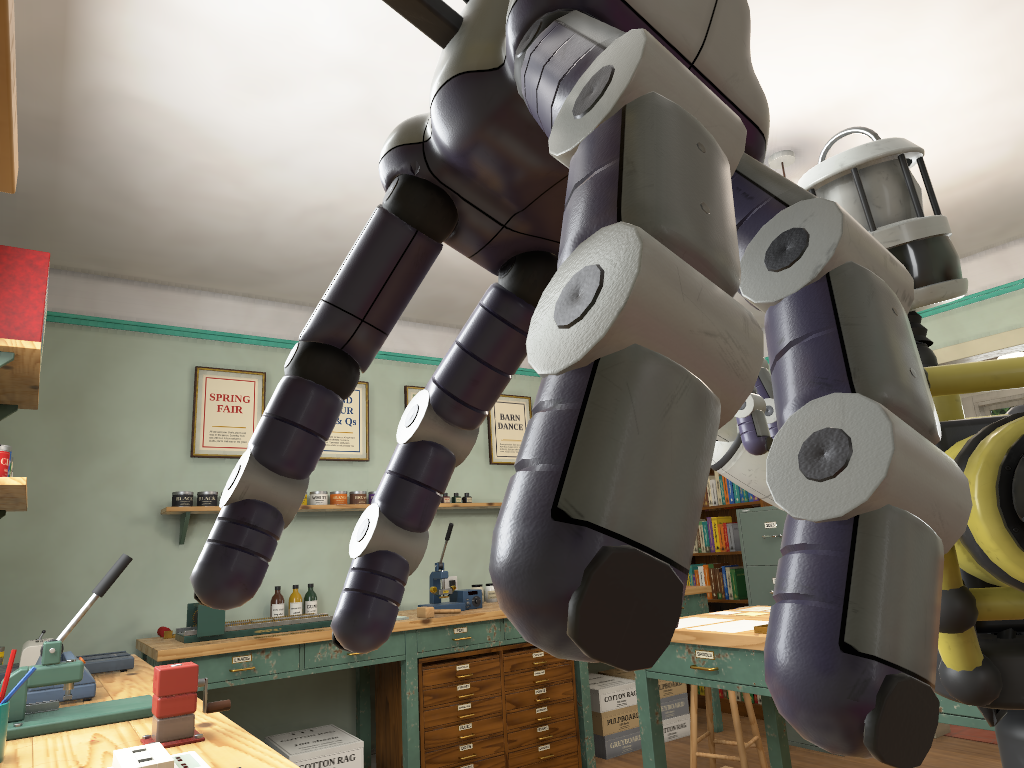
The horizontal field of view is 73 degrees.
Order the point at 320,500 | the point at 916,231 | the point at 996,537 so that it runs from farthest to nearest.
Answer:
the point at 320,500
the point at 916,231
the point at 996,537

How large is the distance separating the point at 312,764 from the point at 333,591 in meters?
0.936

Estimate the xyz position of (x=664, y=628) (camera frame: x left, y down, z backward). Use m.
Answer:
(-0.018, 0.030, -0.083)

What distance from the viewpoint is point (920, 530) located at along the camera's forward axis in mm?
117

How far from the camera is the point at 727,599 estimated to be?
4.744 meters

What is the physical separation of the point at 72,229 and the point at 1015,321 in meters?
4.673

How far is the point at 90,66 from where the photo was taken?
6.691 feet

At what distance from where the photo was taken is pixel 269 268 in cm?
349.3

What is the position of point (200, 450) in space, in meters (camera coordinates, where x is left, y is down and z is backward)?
(1.595, 0.340, -3.514)

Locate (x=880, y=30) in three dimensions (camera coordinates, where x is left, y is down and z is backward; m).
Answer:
(-1.123, -1.078, -2.093)

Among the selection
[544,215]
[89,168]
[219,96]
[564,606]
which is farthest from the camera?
[89,168]

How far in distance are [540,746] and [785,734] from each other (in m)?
1.304

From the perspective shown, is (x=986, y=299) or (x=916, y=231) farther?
(x=986, y=299)

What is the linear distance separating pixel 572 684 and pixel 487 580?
84.4 centimetres

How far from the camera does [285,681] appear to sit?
3499mm

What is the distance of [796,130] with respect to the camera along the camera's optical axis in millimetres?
2583

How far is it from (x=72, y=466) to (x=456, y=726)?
218.4 cm

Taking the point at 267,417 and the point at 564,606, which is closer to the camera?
the point at 564,606

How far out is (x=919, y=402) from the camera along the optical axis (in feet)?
0.421

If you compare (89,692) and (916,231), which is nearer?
(916,231)

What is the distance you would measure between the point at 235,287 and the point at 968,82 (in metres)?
3.383

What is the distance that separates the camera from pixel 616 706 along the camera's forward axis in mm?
3927

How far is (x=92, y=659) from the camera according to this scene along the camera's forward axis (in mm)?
2125
